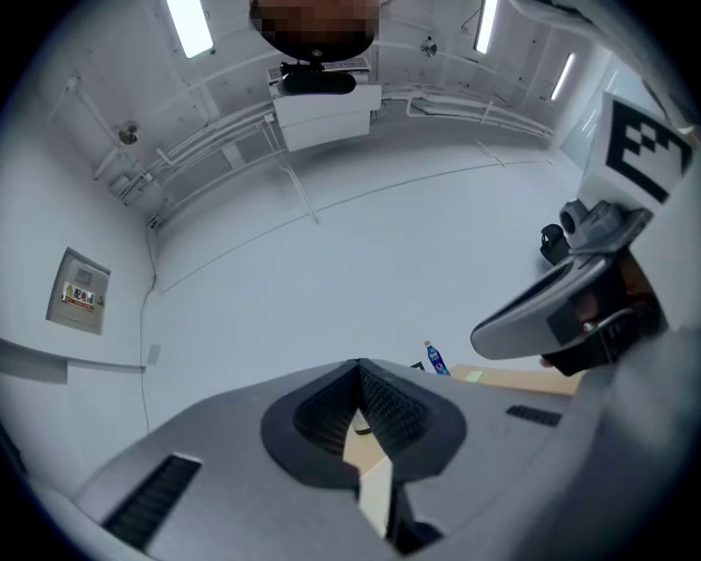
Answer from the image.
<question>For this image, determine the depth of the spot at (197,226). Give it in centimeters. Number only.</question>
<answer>126</answer>
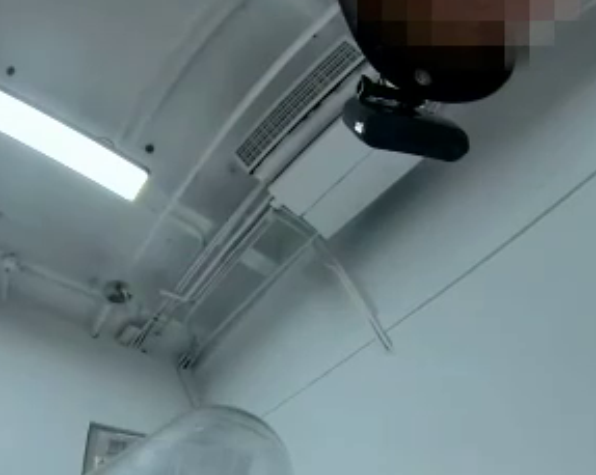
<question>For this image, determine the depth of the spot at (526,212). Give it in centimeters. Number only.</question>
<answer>138</answer>
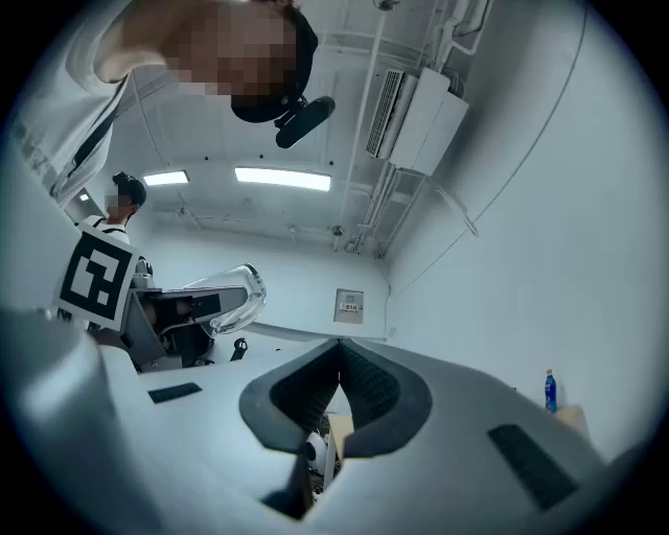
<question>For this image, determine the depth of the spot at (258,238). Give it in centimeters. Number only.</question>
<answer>284</answer>
